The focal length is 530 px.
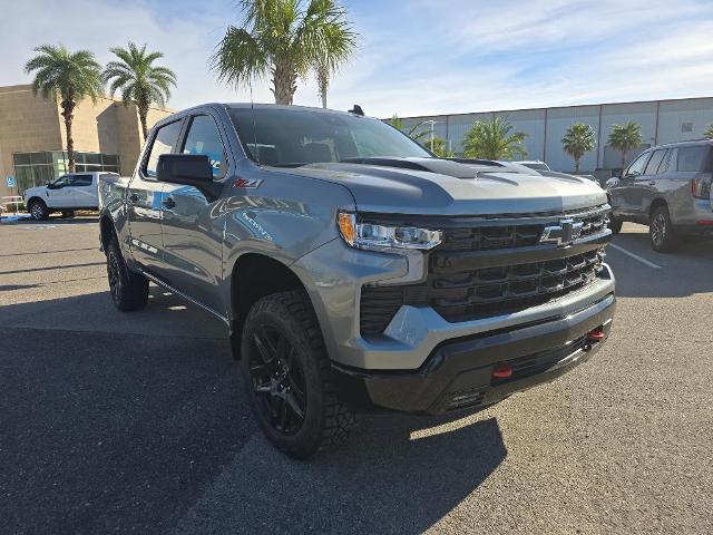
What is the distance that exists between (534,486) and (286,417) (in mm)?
1257

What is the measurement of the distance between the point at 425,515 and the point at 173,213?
2622 millimetres

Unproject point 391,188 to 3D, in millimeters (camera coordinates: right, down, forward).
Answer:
(150, -335, 2256)

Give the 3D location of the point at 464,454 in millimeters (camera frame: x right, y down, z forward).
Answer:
(565, 981, 2781)

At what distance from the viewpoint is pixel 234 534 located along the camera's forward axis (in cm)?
220

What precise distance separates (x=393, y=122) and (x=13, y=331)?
20137 millimetres

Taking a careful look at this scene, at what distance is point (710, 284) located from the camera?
6695mm

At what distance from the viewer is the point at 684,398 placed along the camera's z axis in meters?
3.41

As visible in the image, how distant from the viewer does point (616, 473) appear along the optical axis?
102 inches

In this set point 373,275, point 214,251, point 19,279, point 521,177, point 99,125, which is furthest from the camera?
point 99,125

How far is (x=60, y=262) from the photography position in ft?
31.6

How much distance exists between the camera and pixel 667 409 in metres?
3.25

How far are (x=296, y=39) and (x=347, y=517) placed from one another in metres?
10.8

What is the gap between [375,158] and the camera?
3.12 m

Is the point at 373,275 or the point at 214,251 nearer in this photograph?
the point at 373,275

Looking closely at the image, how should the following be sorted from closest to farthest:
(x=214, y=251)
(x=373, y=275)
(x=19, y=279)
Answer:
1. (x=373, y=275)
2. (x=214, y=251)
3. (x=19, y=279)

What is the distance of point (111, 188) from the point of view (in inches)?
218

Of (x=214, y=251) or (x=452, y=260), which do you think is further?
(x=214, y=251)

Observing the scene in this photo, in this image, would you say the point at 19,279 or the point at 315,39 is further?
the point at 315,39

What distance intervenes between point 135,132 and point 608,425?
1627 inches

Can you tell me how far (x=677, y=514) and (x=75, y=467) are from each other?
2.86 metres

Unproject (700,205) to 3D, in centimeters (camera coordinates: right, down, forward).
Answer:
(531, -96, 818)

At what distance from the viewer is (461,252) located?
2.18m
